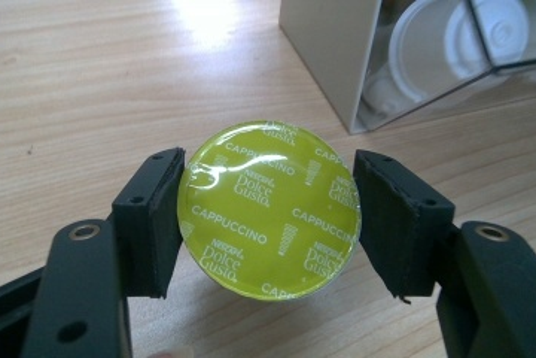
Please tell me the depth of the green-lidded cappuccino capsule at pixel <268, 206> as seen from the camera. (in mm) Return JSON.
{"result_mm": 83}
What width must the gripper clear to close on the green-lidded cappuccino capsule at pixel <268, 206>? (in mm) Return JSON.
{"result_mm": 48}
